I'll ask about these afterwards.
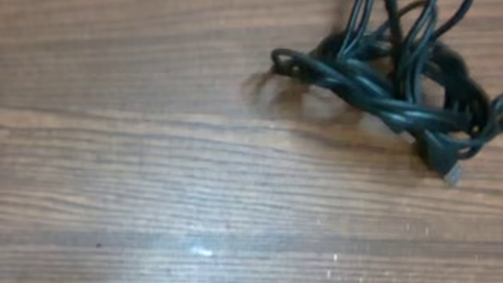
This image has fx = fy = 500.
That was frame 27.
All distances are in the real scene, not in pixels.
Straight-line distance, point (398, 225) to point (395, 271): 2.8cm.
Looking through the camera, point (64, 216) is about 26.4cm away.
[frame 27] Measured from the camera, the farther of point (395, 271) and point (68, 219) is point (395, 271).
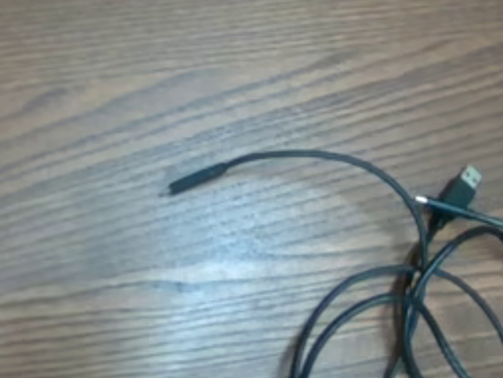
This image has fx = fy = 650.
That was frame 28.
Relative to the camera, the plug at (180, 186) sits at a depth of 39.0cm.
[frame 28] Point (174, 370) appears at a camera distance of 36.8cm.
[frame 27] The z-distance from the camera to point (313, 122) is 32.5cm.
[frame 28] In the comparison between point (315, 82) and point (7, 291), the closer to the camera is point (7, 291).
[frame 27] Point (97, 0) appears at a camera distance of 31.3cm.
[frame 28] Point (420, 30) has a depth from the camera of 44.2cm.
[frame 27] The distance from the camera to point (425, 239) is 31.9cm.
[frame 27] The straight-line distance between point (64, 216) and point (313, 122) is 16.4cm.
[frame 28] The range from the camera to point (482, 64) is 44.4cm.
